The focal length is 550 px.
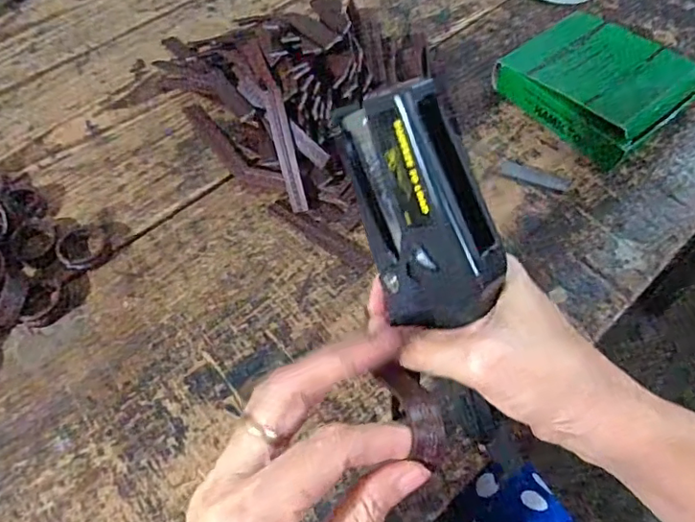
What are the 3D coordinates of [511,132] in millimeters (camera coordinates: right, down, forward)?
(139, -109, 461)

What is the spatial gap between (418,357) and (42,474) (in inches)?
9.39

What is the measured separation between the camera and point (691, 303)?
124.7cm

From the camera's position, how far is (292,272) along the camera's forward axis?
395mm

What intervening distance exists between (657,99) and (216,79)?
0.36m

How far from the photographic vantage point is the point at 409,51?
0.41 m

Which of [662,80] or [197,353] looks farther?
[662,80]

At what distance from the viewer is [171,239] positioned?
41.3cm

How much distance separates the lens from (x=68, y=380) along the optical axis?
1.180ft

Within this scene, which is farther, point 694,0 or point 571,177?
point 694,0

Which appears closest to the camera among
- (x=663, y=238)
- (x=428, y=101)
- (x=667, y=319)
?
(x=428, y=101)

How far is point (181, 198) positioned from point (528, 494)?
380 millimetres

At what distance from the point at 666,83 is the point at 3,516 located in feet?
1.78

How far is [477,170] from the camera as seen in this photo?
1.448 ft

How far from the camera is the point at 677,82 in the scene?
431 mm

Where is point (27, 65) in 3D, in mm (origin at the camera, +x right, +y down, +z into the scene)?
(-296, -181, 516)

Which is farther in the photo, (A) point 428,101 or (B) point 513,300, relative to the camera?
(B) point 513,300

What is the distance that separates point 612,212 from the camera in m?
0.42

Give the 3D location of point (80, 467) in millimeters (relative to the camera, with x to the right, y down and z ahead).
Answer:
(-156, 120, 331)

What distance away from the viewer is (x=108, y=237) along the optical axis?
16.16 inches

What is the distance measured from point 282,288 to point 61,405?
154 mm

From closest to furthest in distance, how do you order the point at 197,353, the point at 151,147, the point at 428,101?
the point at 428,101, the point at 197,353, the point at 151,147

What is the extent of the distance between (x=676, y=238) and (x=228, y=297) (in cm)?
33.3
